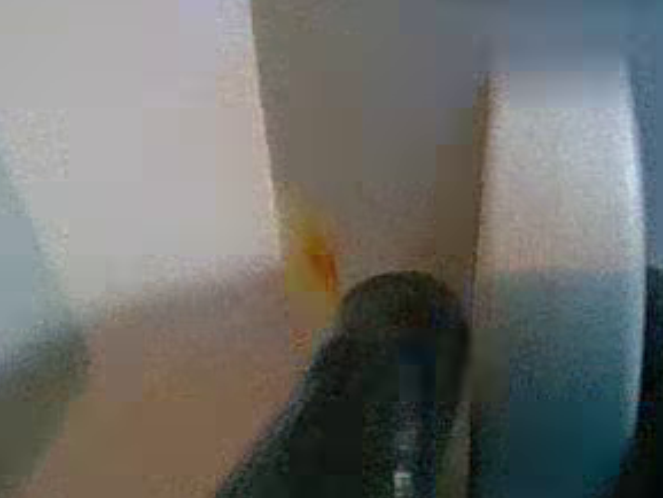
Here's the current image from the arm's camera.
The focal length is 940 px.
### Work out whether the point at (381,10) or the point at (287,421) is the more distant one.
the point at (381,10)

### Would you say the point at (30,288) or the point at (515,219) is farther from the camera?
the point at (30,288)

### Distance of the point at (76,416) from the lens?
159 millimetres

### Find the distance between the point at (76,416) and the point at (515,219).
107 millimetres

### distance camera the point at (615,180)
71 millimetres

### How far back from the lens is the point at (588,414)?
72 millimetres

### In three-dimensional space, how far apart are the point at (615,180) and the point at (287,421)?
31 millimetres

